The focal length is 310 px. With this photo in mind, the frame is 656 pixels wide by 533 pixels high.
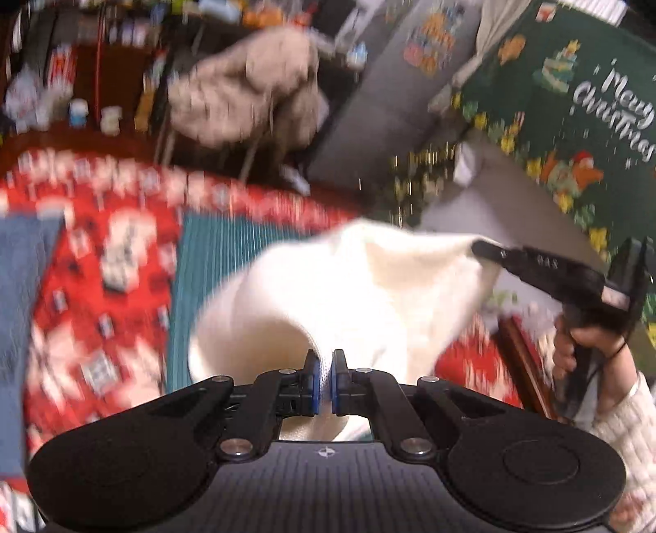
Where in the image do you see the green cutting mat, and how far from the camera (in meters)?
(222, 262), 0.385 meters

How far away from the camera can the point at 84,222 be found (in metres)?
0.30

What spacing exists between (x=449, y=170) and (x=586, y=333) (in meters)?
1.40

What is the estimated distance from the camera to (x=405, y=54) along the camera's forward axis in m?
1.17

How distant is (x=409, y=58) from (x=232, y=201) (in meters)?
1.37

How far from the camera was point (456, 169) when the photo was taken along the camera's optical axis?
4.276 ft

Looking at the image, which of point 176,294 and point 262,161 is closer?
point 176,294

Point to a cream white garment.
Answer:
(349, 287)

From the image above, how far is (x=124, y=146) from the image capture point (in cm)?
117.2

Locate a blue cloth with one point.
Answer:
[20,287]

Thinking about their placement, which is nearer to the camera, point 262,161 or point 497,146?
point 497,146

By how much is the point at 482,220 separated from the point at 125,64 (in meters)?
2.01

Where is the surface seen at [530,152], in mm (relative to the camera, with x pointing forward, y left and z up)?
(897, -781, 521)

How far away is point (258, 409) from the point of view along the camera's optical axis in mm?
77

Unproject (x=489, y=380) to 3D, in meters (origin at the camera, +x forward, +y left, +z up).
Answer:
(0.500, -0.305, -0.175)

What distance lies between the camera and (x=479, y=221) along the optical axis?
1.31 m

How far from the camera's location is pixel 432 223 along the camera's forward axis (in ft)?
5.20

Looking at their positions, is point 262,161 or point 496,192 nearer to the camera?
point 496,192

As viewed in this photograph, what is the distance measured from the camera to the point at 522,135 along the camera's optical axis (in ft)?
3.03

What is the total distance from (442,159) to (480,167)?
209mm
